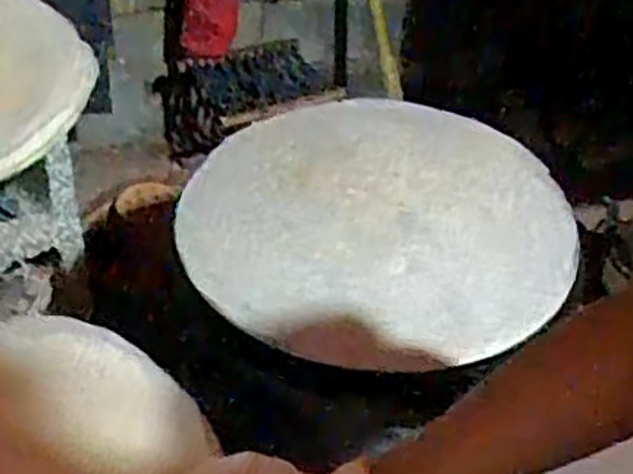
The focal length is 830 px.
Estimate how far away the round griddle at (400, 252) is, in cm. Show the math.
Edges: (174, 235), (579, 235)
Real size ≈ 38.5 cm
Size in pixels = 579 − 174 = 405 px
Depth = focal length × real size ÷ size in pixels = 830 × 38.5 ÷ 405 = 78.9 cm
